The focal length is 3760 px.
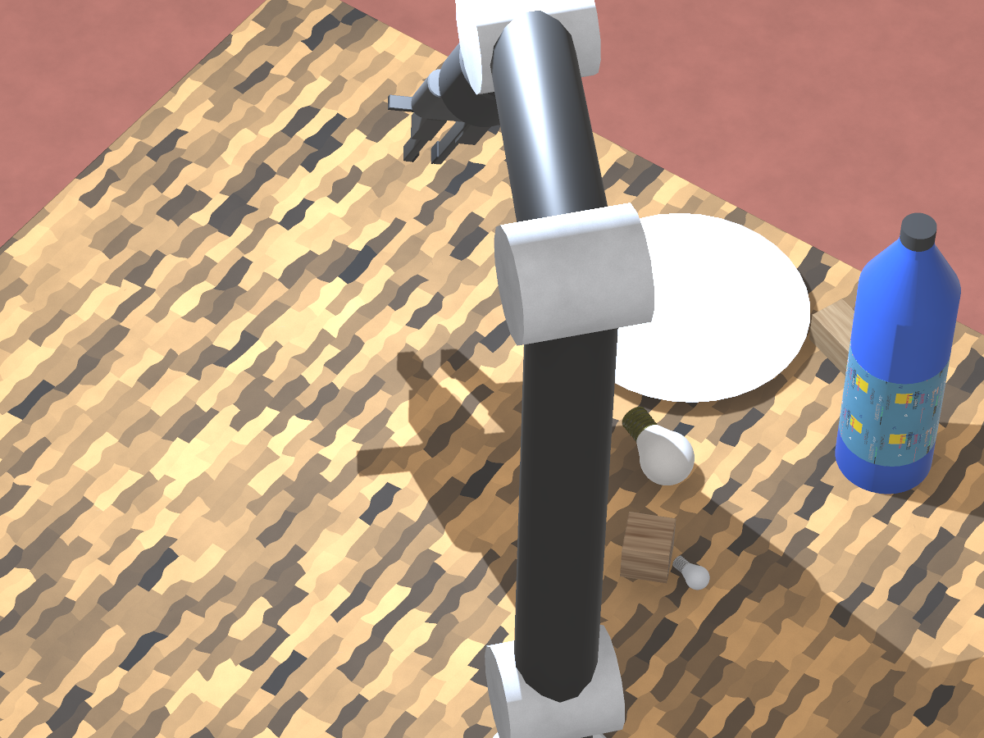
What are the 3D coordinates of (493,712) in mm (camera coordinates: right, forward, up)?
(1, 3084, -282)

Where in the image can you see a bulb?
(692, 573)

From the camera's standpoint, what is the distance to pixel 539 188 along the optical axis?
106.66 inches

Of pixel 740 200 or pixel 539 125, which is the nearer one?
pixel 539 125

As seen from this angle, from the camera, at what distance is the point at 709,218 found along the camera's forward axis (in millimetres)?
3563

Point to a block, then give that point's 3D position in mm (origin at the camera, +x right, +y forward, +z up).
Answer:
(648, 547), at (136, 3284, -156)

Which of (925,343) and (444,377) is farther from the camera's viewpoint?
(444,377)

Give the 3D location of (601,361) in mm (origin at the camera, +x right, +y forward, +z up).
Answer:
(79, 2705, 6)

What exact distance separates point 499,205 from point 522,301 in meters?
0.98

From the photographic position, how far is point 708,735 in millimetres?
3209

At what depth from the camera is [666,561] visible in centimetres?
328.6

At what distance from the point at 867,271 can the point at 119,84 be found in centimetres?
197.7

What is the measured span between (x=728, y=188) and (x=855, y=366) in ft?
5.35

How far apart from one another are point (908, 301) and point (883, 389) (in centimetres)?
11.0

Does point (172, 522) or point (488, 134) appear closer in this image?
point (172, 522)

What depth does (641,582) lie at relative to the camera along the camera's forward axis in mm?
3311

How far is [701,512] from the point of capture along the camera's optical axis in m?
3.36

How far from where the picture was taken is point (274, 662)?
324.9cm

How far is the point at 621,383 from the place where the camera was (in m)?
3.43
